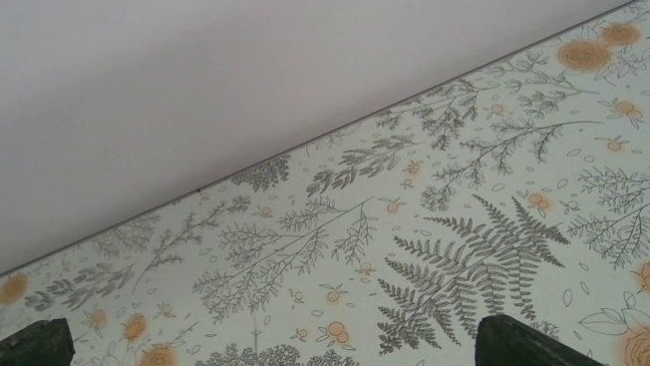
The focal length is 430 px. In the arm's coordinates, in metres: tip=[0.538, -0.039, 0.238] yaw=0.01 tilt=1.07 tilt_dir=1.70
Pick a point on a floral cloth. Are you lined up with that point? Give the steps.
Floral cloth: pixel (280, 303)
Where the gripper would land if lowered vertically: below the picture
Offset right in the picture: about -0.044 m
Offset up in the picture: about 0.091 m
Picture right, in the arm's axes = (cos(yaw), sin(yaw)) = (cos(0.01), sin(0.01)) = (1.000, 0.010)
Picture up, in the arm's axes = (-sin(yaw), cos(yaw)) = (-0.010, 1.000)
Move = offset right * picture right + offset up * picture up = -0.044 * (1.000, 0.010) + 0.091 * (-0.010, 1.000) = (-0.045, 0.091) m
Goal = tip + move = (0.538, -0.039) + (-0.045, 0.091) = (0.493, 0.052) m
Length of the move = sqrt((-0.045)^2 + 0.091^2) = 0.102 m
Lined up (within 0.02 m)? 0.102 >= 0.02, so no
